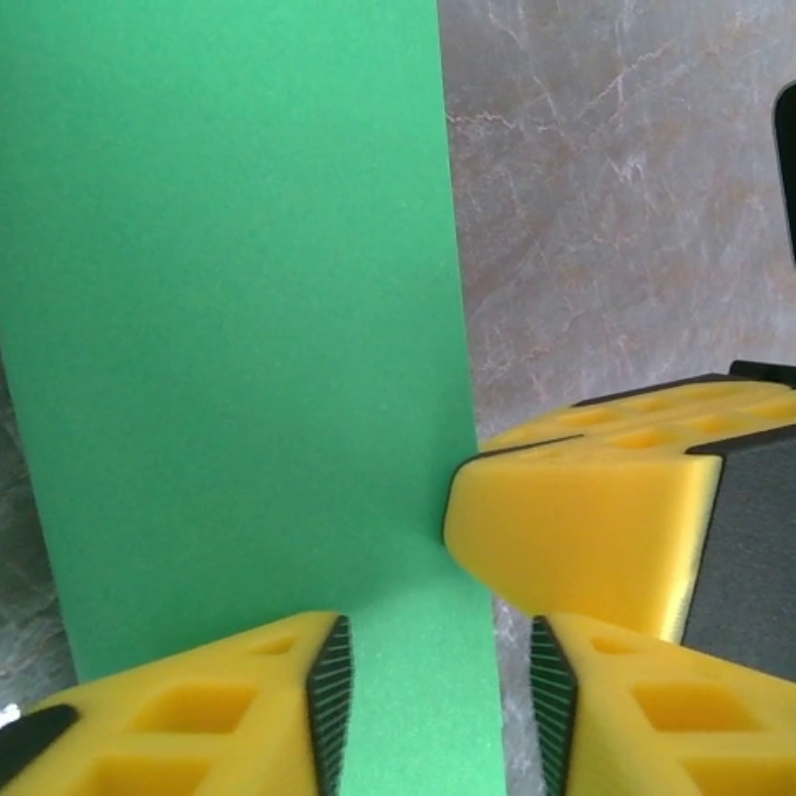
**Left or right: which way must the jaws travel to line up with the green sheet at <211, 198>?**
left

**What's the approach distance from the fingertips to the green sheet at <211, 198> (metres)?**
0.016 m

